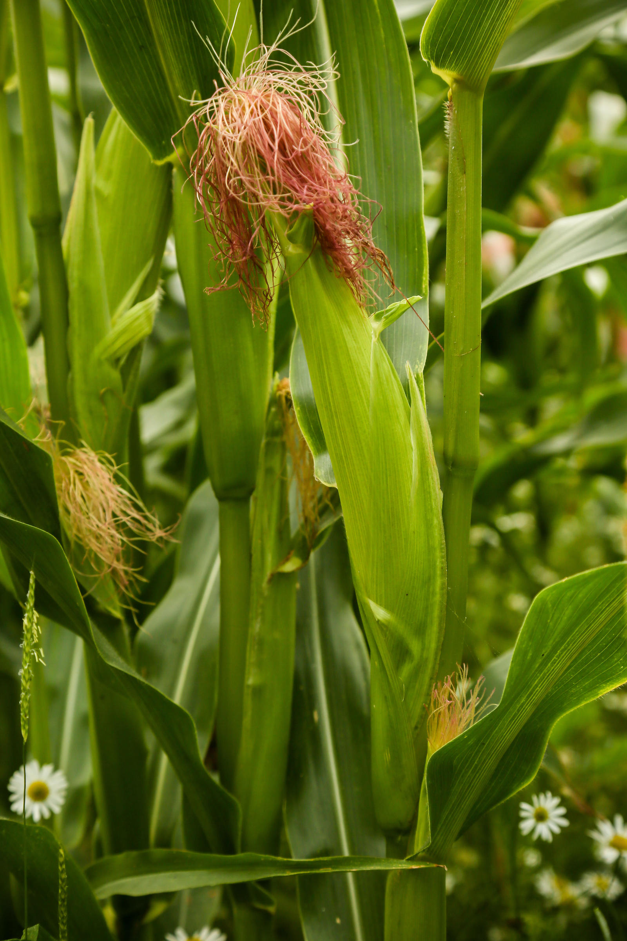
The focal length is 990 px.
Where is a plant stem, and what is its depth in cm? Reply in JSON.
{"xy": [463, 355], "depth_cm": 43.5}
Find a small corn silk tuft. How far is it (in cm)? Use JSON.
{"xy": [277, 174], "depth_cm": 40.8}
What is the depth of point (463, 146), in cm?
43.0
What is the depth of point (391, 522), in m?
0.421
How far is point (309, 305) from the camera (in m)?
0.426
